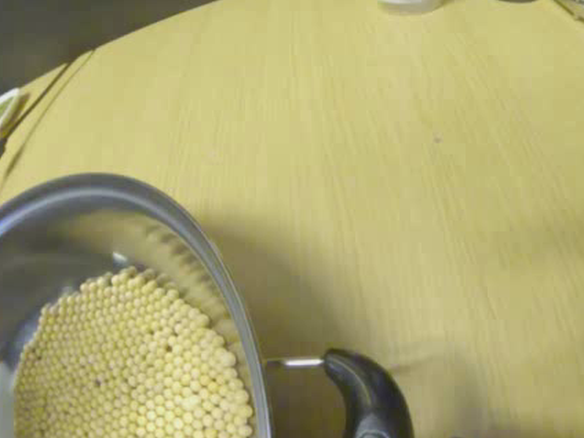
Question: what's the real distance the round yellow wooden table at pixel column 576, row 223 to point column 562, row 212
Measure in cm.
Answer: 1.0 centimetres.

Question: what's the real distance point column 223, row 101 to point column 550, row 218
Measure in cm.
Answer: 25.8 centimetres.

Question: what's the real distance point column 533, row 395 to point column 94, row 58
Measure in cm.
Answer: 59.9 centimetres.

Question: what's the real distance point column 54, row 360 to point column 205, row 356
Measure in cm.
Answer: 11.6 centimetres.

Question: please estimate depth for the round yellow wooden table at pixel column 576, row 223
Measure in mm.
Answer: 196 millimetres.

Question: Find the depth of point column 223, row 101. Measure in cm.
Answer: 34.2 centimetres.

